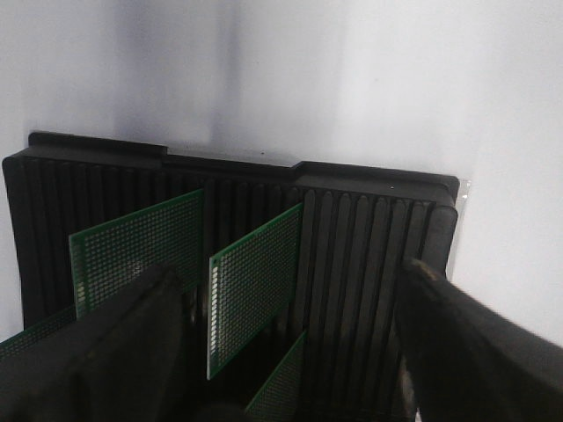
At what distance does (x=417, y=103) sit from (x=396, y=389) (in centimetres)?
16.7

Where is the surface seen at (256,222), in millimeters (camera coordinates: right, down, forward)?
(-14, 17, 239)

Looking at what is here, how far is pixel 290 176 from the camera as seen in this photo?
24.4cm

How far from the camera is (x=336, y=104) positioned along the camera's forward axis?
25.2 cm

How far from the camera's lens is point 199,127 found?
26.7 cm

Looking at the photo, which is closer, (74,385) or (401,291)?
(74,385)

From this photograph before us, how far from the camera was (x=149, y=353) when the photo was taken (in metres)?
0.094

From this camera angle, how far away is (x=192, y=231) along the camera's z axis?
23.9 cm

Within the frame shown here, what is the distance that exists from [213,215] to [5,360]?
172mm

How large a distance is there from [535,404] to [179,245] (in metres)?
0.194

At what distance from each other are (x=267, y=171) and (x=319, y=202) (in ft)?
0.117

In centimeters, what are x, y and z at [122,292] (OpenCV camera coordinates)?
(-3.6, 2.2, 9.7)

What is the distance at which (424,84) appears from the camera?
24.2cm

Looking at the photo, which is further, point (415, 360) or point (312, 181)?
point (312, 181)

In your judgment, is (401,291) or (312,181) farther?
(312,181)

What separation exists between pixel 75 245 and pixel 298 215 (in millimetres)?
109

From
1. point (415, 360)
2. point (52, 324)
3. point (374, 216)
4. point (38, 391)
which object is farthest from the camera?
point (52, 324)

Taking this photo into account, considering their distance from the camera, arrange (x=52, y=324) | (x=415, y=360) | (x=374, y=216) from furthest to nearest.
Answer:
(x=52, y=324)
(x=374, y=216)
(x=415, y=360)

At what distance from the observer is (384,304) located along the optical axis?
9.50 inches

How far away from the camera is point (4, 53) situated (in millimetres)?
275

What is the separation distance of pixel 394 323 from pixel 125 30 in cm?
23.3

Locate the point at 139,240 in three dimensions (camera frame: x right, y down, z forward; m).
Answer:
(-0.069, 0.024, 0.208)

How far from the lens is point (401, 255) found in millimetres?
234
